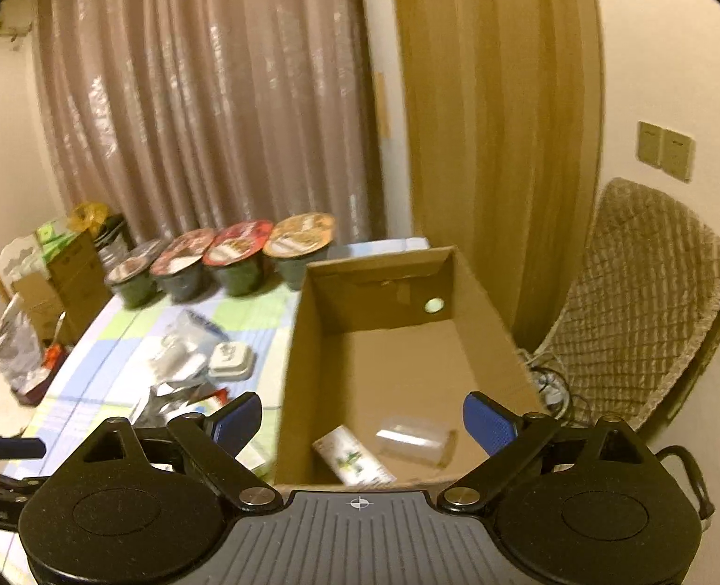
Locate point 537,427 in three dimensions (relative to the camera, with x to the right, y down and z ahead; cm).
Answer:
(4.7, 3.5, 7.6)

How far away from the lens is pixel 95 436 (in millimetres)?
61

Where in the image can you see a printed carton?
[353, 461]

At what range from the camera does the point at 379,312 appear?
490 mm

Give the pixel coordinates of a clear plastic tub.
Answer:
(418,438)

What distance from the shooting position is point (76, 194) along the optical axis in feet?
2.15

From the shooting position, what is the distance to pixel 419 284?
467mm

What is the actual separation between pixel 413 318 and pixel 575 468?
1.452ft

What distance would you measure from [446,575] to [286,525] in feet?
0.09

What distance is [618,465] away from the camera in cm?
5.2

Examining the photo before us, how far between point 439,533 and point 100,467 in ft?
0.22

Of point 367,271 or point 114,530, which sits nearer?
point 114,530

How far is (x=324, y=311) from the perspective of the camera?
48.3 cm

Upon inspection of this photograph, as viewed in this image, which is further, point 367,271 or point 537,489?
point 367,271

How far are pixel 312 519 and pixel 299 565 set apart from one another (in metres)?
0.01

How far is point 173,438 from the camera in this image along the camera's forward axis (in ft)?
0.23

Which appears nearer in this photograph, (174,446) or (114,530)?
(114,530)

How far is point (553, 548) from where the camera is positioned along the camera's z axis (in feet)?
0.12

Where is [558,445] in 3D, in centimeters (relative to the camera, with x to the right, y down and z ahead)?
(5.1, 3.8, 7.0)
